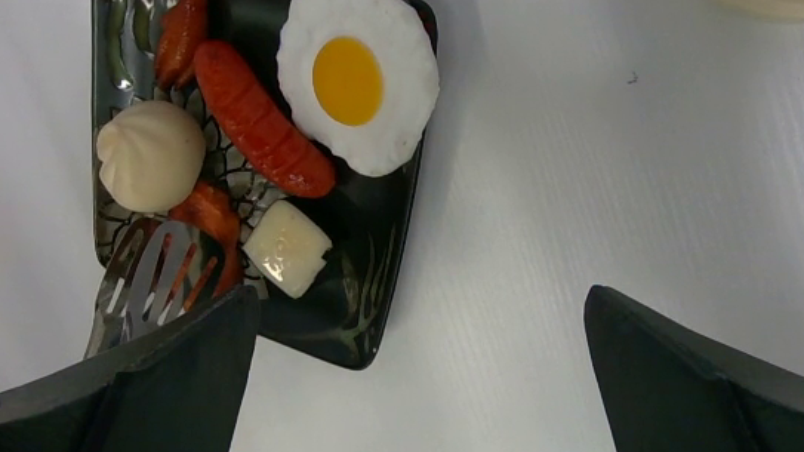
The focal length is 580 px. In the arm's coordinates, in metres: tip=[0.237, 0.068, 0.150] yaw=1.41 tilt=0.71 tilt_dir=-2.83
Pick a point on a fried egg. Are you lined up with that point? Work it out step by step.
Fried egg: pixel (359, 82)
Going straight down, the gripper lands at: (529, 194)
Offset right in the image ≈ -0.071 m
Offset up in the image ≈ 0.052 m
Image right, in the arm's axes = (cos(yaw), sin(yaw)) = (cos(1.41), sin(1.41)) = (0.160, 0.987)
Image up, in the arm's axes = (-sin(yaw), cos(yaw)) = (-0.987, 0.160)
Move = offset right × image right + offset up × image up = -0.071 × (0.160, 0.987) + 0.052 × (-0.987, 0.160) = (-0.063, -0.062) m
Goal = tip + move = (0.237, 0.068) + (-0.063, -0.062) = (0.174, 0.006) m
Distance to move = √((-0.063)² + (-0.062)²) = 0.088 m
Lined up (within 0.02 m)? 0.088 ≥ 0.02, so no
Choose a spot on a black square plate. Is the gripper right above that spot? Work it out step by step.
Black square plate: pixel (333, 323)
Going straight down, the gripper lands at: (529, 194)
Offset right in the image ≈ -0.098 m
Offset up in the image ≈ -0.073 m
Image right, in the arm's axes = (cos(yaw), sin(yaw)) = (cos(1.41), sin(1.41)) = (0.160, 0.987)
Image up, in the arm's axes = (-sin(yaw), cos(yaw)) = (-0.987, 0.160)
Move = offset right × image right + offset up × image up = -0.098 × (0.160, 0.987) + (-0.073) × (-0.987, 0.160) = (0.056, -0.108) m
Goal = tip + move = (0.237, 0.068) + (0.056, -0.108) = (0.293, -0.040) m
Distance to move = √(0.056² + (-0.108)²) = 0.122 m
Lined up (within 0.02 m)? 0.122 ≥ 0.02, so no
